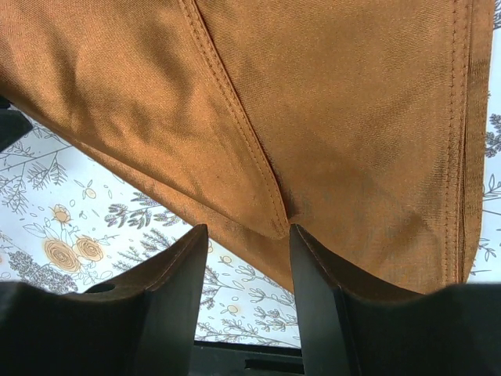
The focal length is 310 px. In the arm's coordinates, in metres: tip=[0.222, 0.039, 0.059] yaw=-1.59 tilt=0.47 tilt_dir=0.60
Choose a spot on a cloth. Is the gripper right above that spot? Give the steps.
Cloth: pixel (261, 117)
Where the gripper would land: (269, 189)
Gap right in the picture ~ -0.007 m
Gap up in the picture ~ 0.043 m
Picture right, in the arm's axes = (cos(yaw), sin(yaw)) = (cos(-1.59), sin(-1.59)) = (-0.019, -1.000)
Picture up, in the arm's axes = (-sin(yaw), cos(yaw)) = (1.000, -0.019)
Move = gap right * picture right + gap up * picture up = -0.007 * (-0.019, -1.000) + 0.043 * (1.000, -0.019) = (0.043, 0.006) m
New position = tip + move = (0.222, 0.039) + (0.043, 0.006) = (0.265, 0.045) m
Length of the move = sqrt(0.043**2 + 0.006**2) = 0.043 m
Lined up (within 0.02 m)? 0.043 >= 0.02, so no
